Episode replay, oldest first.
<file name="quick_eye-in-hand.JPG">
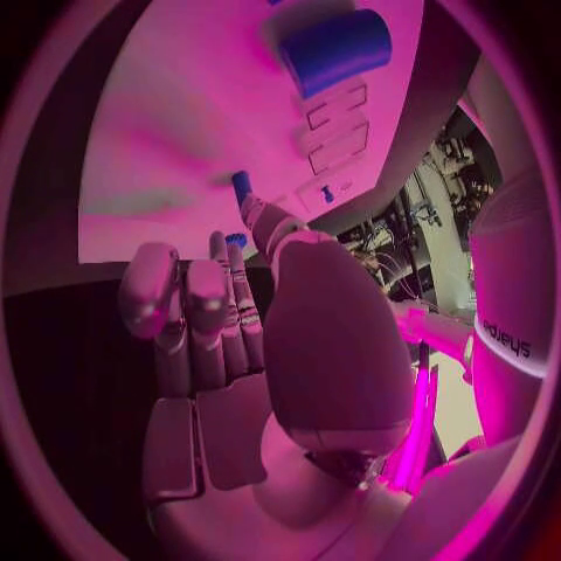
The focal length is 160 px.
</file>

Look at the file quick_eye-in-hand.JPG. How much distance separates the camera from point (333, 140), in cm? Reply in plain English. I'd say 12.2 cm.
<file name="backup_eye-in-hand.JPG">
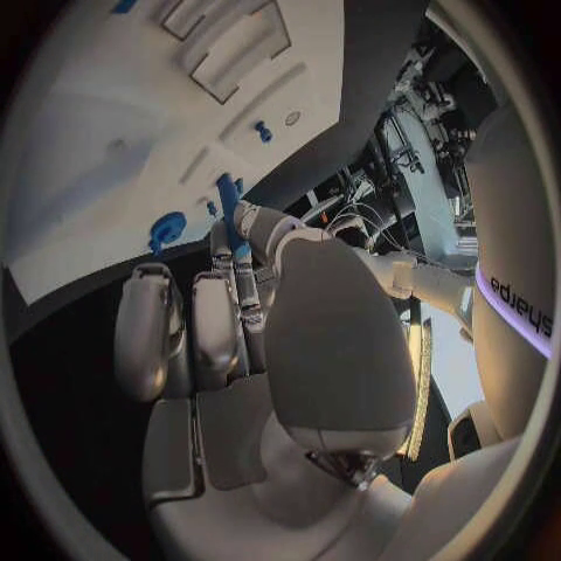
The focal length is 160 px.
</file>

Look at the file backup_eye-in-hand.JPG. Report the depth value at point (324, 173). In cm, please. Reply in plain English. The depth is 49.2 cm.
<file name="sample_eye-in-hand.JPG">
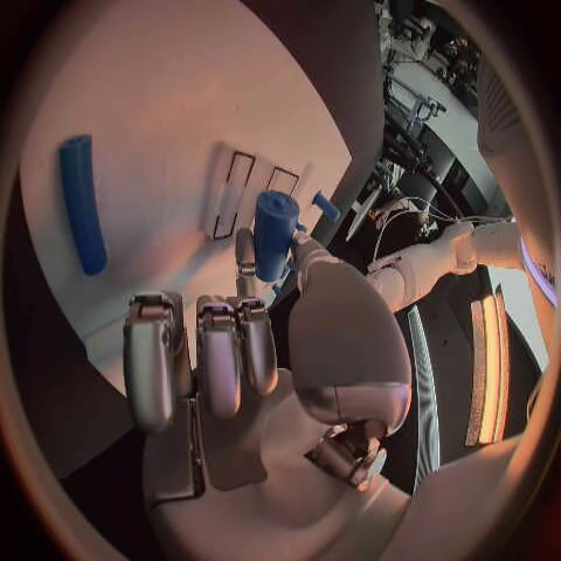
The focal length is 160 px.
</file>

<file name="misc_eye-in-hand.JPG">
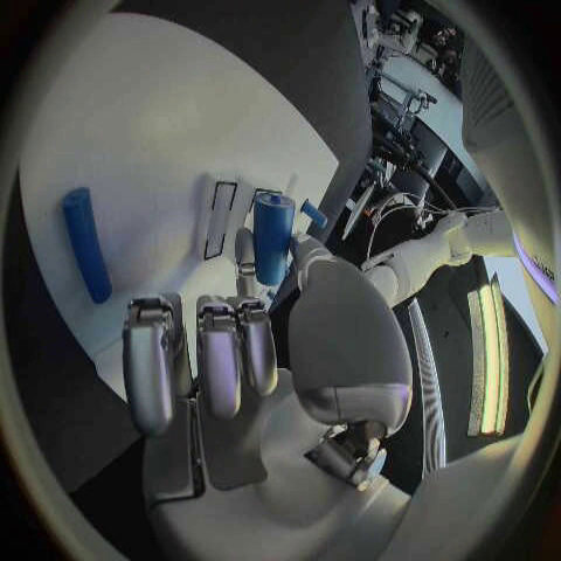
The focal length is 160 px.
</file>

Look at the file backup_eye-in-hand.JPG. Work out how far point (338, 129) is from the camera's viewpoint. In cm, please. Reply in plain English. Around 25.0 cm.
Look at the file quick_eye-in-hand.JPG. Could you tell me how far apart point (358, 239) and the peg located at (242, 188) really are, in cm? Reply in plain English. 155.9 cm
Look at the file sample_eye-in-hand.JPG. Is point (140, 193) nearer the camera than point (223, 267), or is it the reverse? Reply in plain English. point (140, 193)
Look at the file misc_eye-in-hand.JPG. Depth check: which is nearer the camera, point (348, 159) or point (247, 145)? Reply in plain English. Point (247, 145) is closer.
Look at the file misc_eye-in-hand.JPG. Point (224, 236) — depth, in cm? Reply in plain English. Roughly 12.5 cm from the viewpoint.
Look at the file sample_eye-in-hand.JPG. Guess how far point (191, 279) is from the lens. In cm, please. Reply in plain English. It's about 13.2 cm away.
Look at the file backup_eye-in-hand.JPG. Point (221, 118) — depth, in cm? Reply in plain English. 11.9 cm, roughly.
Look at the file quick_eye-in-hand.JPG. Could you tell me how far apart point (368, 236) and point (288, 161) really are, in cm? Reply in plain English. Around 139.2 cm.
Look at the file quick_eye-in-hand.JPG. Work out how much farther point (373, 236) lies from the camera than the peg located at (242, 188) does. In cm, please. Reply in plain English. by 107.7 cm
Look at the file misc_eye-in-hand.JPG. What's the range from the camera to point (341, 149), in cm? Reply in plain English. 24.1 cm or so.
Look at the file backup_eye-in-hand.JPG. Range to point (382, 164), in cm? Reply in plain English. Looks like 44.7 cm.
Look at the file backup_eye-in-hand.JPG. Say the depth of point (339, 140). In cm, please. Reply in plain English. Roughly 30.2 cm from the viewpoint.
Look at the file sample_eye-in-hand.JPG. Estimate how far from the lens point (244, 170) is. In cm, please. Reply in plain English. Its depth is about 9.2 cm.
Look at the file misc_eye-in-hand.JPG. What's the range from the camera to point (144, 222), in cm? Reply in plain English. The camera is 7.4 cm from point (144, 222).
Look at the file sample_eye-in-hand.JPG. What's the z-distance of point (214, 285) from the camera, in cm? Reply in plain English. Looks like 16.6 cm.
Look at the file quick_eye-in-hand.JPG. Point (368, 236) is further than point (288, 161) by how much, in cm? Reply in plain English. 110.3 cm, approximately.
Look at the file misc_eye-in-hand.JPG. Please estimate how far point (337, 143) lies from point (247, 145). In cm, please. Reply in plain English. Around 19.2 cm.
